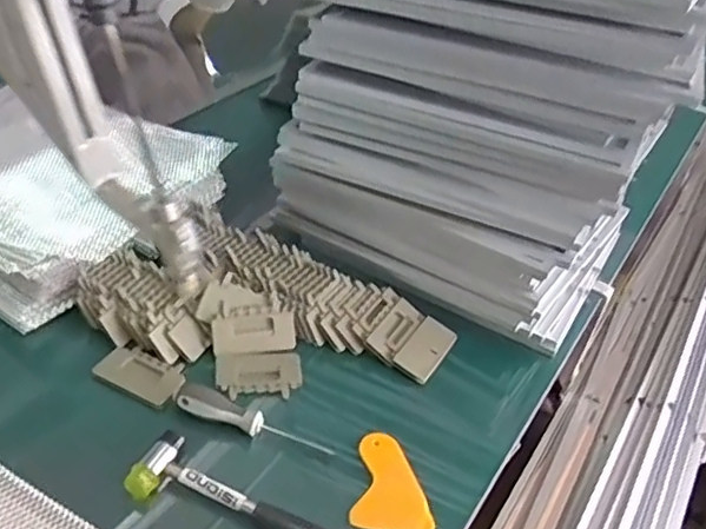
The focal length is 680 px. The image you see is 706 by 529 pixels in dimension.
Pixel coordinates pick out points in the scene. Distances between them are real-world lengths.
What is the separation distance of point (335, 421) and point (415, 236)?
0.36 metres

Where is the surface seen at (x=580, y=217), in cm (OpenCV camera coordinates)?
(21.9, -4.5, 66.2)

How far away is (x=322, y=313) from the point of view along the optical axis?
2.359 ft

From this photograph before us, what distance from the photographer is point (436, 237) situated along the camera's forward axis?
2.359 feet

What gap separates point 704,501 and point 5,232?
1.10 metres

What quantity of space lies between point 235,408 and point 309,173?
0.28m

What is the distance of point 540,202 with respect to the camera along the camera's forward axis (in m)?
0.66

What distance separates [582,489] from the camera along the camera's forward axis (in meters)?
0.90

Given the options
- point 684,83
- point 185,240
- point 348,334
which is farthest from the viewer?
point 348,334

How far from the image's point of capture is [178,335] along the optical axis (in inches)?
26.85

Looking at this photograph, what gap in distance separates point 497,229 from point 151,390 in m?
0.38

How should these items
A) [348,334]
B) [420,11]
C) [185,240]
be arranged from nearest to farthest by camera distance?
[185,240], [420,11], [348,334]

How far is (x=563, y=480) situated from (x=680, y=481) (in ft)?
0.46

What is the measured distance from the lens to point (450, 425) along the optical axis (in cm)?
86.2

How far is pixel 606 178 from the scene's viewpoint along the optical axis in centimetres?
61.4

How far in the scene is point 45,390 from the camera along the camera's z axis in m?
0.78

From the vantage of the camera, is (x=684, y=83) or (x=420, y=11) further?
(x=420, y=11)

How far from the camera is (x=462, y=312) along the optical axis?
30.49 inches

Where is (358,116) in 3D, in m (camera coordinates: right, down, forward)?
(0.006, -0.152, 0.701)

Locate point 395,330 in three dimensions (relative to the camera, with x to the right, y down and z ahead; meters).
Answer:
(0.046, 0.072, 0.735)

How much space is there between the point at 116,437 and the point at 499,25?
62.8 cm

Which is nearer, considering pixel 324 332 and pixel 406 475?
pixel 406 475
